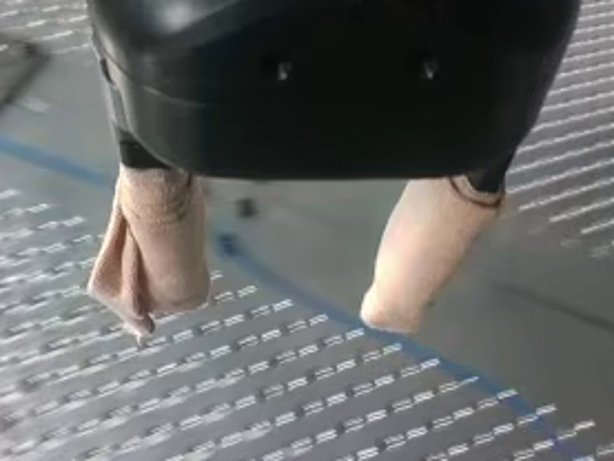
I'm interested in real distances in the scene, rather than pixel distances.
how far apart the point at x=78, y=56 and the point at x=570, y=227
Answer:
33.3cm.
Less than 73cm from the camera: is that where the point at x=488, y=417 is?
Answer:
Yes.
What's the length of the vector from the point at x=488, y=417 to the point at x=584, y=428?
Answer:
4.9cm.
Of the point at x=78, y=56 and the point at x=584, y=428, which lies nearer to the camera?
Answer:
The point at x=584, y=428.
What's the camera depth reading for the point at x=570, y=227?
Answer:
43.3cm.
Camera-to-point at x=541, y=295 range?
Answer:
39.2cm.
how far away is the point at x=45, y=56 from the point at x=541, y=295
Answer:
33.9cm.
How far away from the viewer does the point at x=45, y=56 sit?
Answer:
42.9cm.
